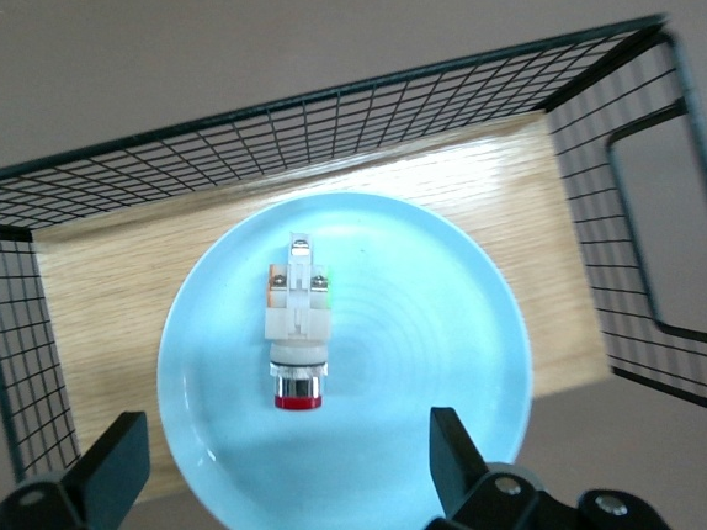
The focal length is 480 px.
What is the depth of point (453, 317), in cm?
24.9
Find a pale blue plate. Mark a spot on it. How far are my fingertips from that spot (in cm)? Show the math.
Where the fingertips would meet: at (291, 420), depth ≈ 16.4 cm
Pale blue plate: at (429, 329), depth ≈ 25.1 cm
Forward = object depth − fingertip depth = 25.1 − 16.4 = 8.7 cm
Right of the fingertips ≈ 6.7 cm
Down from the fingertips ≈ -1.5 cm
Total distance = √(forward² + right² + down²) = √(8.7² + 6.7² + (-1.5)²) = 11.1 cm
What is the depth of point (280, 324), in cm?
23.5
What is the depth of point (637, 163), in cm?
43.5
